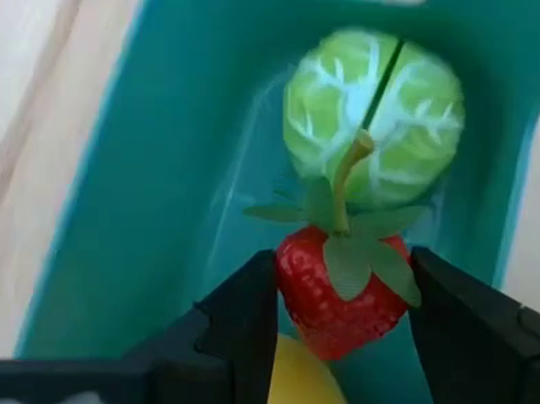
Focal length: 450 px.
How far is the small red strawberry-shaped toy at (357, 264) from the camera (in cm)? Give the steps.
Actual span ≈ 3.4 cm
Edge pixels: (308, 193), (396, 322)
Apparent span = sqrt((396 - 308)^2 + (322 - 193)^2) = 156 px
Depth = focal length * actual span / apparent span = 450 * 3.4 / 156 = 9.8 cm
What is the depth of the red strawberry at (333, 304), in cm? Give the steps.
Actual span ≈ 2.9 cm
Edge pixels: (276, 253), (373, 340)
Apparent span = sqrt((373 - 276)^2 + (340 - 253)^2) = 130 px
Depth = focal length * actual span / apparent span = 450 * 2.9 / 130 = 10.0 cm
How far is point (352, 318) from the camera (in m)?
0.094
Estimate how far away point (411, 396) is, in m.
0.138
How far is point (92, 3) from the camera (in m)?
0.196
